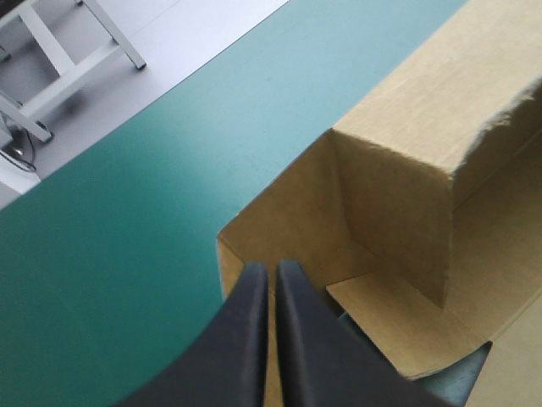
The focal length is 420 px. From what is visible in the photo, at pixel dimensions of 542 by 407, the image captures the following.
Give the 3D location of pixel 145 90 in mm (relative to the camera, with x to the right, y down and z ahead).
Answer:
(-522, -395, 1795)

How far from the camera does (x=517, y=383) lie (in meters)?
0.32

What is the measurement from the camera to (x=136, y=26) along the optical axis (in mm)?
2082

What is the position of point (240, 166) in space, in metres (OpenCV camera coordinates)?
(-0.034, -0.020, 0.518)

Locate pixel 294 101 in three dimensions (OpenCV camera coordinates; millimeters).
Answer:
(35, -106, 543)

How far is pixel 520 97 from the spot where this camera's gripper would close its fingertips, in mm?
196

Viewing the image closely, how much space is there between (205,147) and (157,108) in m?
0.13

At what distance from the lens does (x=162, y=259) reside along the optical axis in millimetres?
486

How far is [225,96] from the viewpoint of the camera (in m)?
0.59

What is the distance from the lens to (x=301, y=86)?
551 mm

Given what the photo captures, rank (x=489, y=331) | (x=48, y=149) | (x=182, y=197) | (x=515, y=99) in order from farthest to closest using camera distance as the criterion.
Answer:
(x=48, y=149)
(x=182, y=197)
(x=489, y=331)
(x=515, y=99)

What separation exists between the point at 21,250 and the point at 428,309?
509mm

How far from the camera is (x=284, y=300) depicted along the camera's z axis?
9.5 cm

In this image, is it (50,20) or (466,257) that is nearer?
(466,257)

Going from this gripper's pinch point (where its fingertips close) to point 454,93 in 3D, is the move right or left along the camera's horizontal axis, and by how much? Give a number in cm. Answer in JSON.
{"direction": "right", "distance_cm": 11.1}

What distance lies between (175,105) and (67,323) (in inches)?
12.53

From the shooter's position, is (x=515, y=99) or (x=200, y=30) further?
(x=200, y=30)

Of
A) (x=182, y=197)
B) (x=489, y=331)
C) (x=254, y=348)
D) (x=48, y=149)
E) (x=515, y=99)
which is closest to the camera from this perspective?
(x=254, y=348)

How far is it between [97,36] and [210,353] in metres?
2.40

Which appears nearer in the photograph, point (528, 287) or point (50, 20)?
point (528, 287)

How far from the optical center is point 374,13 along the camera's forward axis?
1.876 ft

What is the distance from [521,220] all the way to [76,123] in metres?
1.82

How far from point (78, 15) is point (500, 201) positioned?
2.52m

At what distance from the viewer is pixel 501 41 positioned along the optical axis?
0.868 ft

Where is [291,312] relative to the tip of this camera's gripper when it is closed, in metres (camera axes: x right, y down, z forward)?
(0.004, -0.004, -0.032)

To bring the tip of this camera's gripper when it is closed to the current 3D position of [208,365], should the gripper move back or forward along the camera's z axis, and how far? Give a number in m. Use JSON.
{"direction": "back", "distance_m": 0.051}

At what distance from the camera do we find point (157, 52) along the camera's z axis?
1.91 meters
